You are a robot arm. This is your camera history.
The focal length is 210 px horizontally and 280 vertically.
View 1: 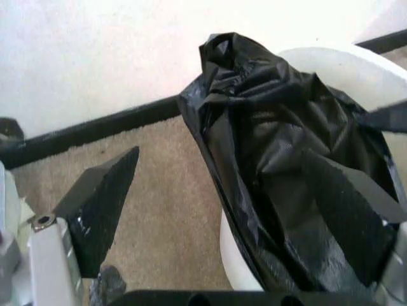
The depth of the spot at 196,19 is 41.3 cm.
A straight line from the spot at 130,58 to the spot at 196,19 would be 14.8 cm long.
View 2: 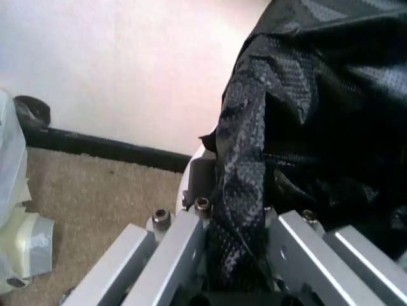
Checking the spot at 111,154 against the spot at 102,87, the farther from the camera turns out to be the spot at 111,154.
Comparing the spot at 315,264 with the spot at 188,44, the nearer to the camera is the spot at 315,264.
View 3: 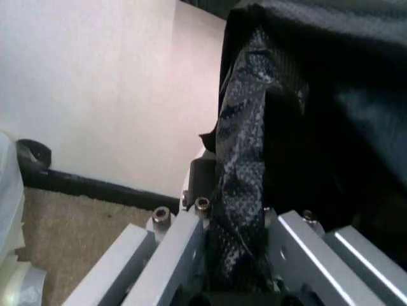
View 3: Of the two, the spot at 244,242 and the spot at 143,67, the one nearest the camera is the spot at 244,242.
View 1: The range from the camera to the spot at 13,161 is 45.8 cm.
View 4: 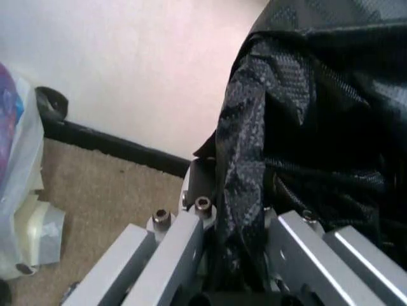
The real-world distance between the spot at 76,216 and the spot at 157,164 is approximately 21.0 cm.
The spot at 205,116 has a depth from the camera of 48.4 cm.
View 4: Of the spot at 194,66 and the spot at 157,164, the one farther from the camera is the spot at 157,164.
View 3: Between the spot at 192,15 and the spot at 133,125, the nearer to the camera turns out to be the spot at 192,15.
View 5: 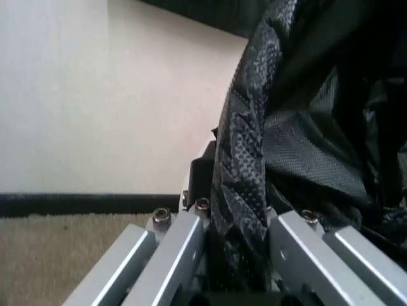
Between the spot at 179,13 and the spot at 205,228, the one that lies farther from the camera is the spot at 179,13.
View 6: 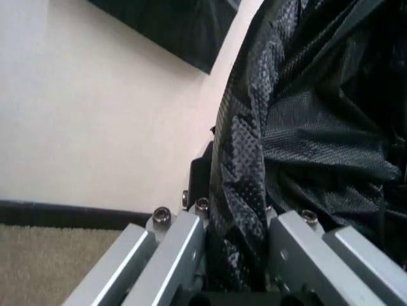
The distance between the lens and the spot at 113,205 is 55.6 cm.
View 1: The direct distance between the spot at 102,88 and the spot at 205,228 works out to 31.3 cm.
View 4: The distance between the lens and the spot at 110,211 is 46.3 cm.
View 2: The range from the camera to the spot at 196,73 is 42.8 cm.
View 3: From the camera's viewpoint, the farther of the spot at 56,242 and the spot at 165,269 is the spot at 56,242.
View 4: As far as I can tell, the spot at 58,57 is 40.5 cm from the camera.
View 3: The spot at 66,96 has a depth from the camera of 38.6 cm.
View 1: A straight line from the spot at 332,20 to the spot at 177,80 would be 42.3 cm long.
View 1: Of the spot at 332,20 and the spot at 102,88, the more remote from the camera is the spot at 332,20.
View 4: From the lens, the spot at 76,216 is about 43.0 cm away.
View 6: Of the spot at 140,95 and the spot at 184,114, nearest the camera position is the spot at 140,95.
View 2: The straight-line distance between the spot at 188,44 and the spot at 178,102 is 10.4 cm.
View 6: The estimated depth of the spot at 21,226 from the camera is 46.1 cm.
